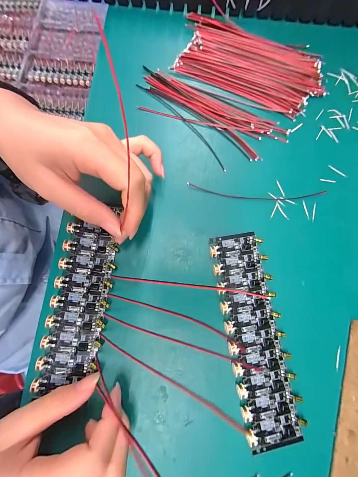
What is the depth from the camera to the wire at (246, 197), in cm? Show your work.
Edge pixels: (187, 185), (325, 193)
Real size across the line of sight ≈ 13.0 cm
Size in pixels = √((325 - 187)² + (193 - 185)²) = 138 px
Focal length ≈ 220 px
Distance = focal length × real size / size in pixels = 220 × 13.0 / 138 = 20.7 cm
